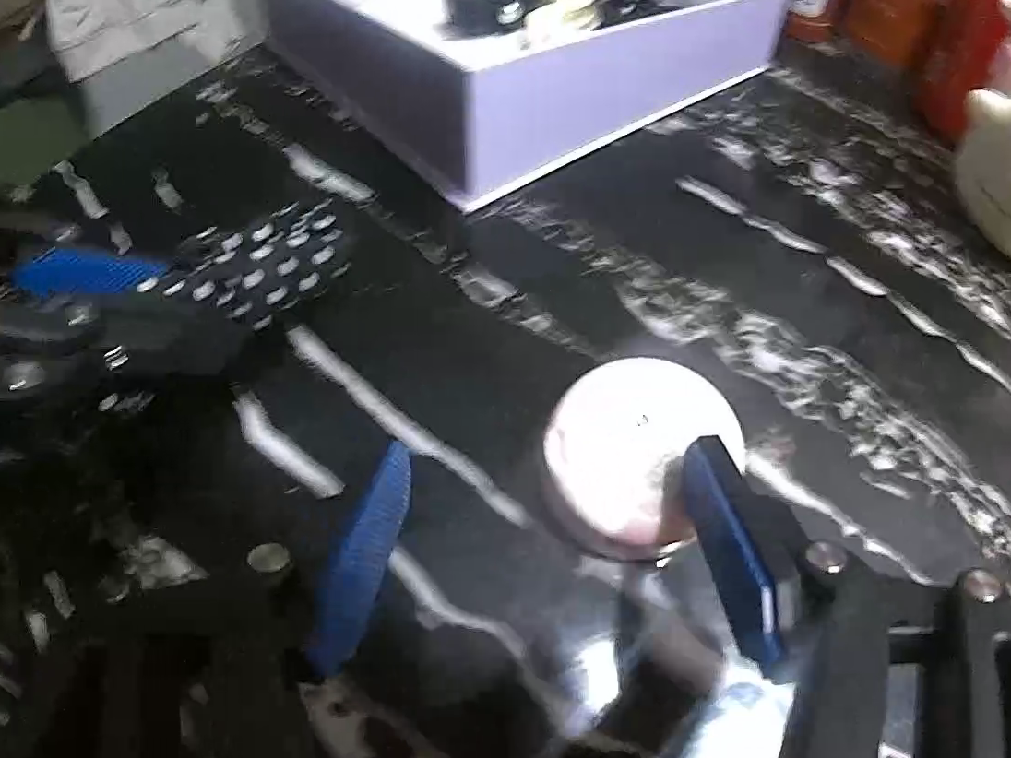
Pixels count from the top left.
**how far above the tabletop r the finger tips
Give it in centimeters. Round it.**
~2 cm

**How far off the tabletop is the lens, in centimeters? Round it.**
~14 cm

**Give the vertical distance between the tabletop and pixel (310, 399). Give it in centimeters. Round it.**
~0 cm

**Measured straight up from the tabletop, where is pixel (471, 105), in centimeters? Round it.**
~5 cm

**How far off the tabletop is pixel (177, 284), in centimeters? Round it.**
~4 cm

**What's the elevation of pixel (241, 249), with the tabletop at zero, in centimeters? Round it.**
~4 cm

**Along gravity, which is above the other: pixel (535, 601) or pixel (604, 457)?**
Pixel (604, 457)

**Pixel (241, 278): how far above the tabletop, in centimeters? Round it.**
~4 cm

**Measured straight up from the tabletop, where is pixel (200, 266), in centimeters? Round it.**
~4 cm

